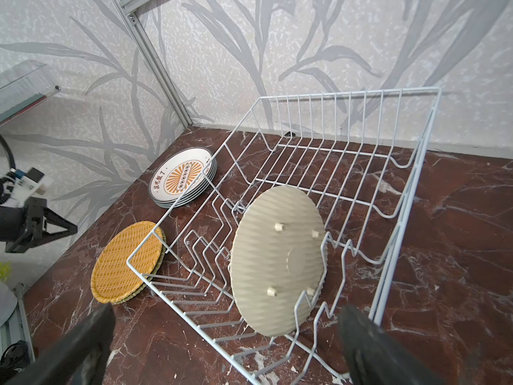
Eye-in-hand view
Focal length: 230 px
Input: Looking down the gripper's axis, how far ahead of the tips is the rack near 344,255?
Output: 7.6 inches
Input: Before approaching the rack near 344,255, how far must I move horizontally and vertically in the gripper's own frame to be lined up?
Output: right by 6.9 inches, down by 5.7 inches
